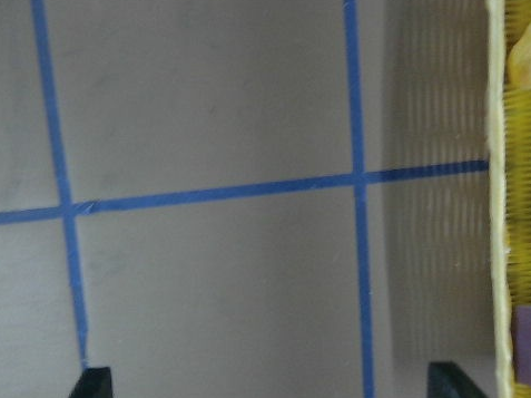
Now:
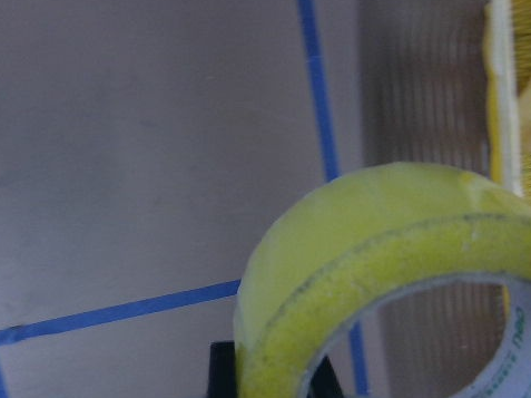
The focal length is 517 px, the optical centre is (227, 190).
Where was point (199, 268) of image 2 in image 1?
[241, 169]
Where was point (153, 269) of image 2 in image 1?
[204, 165]
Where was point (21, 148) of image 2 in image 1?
[113, 58]
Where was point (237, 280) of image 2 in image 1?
[269, 182]
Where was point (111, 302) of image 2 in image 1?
[169, 190]
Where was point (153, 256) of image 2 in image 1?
[205, 155]
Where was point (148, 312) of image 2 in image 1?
[197, 202]
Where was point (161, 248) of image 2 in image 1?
[212, 148]
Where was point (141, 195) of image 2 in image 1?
[200, 104]
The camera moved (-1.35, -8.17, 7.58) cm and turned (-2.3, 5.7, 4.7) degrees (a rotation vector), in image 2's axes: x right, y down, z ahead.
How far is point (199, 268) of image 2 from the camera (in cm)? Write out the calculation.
Match in image 1: (241, 169)
Lens distortion: small
Corrected for the turn = (241, 169) rotated by (2.3, -5.7, -4.7) degrees = (187, 149)
Shift in y = 149 - 268 = -119 px
Pixels from centre = 149 - 190 = -41 px
Depth = (focal length * move down - pixels from centre * move ahead) / shift = (517 * (-8.17) - (-41) * 7.58) / (-119) = (-4223.89 - (-310.78)) / (-119) = -3913.11 / (-119) = 32.9 cm
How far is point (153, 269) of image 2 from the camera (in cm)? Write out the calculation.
Match in image 1: (204, 165)
Lens distortion: small
Corrected for the turn = (204, 165) rotated by (2.3, -5.7, -4.7) degrees = (149, 148)
Shift in y = 148 - 269 = -121 px
Pixels from centre = 148 - 190 = -42 px
Depth = (focal length * move down - pixels from centre * move ahead) / shift = (517 * (-8.17) - (-42) * 7.58) / (-121) = (-4223.89 - (-318.36)) / (-121) = -3905.53 / (-121) = 32.3 cm
